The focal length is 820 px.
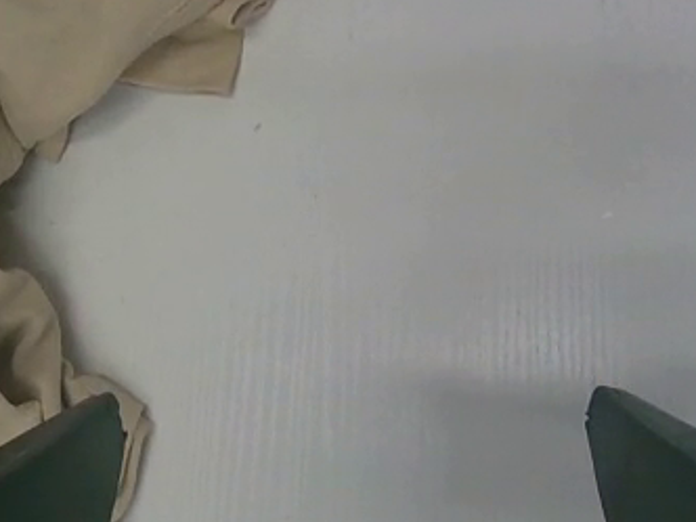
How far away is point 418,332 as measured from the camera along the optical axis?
0.273 metres

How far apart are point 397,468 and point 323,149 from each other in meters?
0.114

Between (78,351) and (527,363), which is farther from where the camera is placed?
(78,351)

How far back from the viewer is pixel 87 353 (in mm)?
320

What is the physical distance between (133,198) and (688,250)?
0.202 meters

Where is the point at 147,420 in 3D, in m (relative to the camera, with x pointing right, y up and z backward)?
(-0.075, -0.060, -0.305)

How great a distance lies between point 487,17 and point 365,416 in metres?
0.140

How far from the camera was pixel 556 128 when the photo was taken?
26.6 centimetres

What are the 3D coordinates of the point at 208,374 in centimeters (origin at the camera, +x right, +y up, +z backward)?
(-5.1, -4.2, -29.9)

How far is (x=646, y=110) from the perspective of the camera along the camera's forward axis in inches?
10.10

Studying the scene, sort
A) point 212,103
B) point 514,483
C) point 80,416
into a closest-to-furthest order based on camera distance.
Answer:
1. point 80,416
2. point 514,483
3. point 212,103

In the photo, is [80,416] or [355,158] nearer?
[80,416]

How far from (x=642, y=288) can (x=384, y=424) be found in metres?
0.094

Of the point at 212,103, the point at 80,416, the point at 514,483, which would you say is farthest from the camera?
the point at 212,103

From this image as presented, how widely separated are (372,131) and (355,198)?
0.079ft

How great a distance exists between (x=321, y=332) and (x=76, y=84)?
12.8 cm

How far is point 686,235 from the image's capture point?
0.247 meters

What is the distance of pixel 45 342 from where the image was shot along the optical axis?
0.998 feet

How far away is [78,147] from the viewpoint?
33.4 cm

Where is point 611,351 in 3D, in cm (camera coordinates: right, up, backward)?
(8.1, -2.8, -25.0)

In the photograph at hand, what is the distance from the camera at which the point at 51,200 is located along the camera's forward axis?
13.20 inches

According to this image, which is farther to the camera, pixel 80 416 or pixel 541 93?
pixel 541 93

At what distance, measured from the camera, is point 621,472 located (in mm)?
131
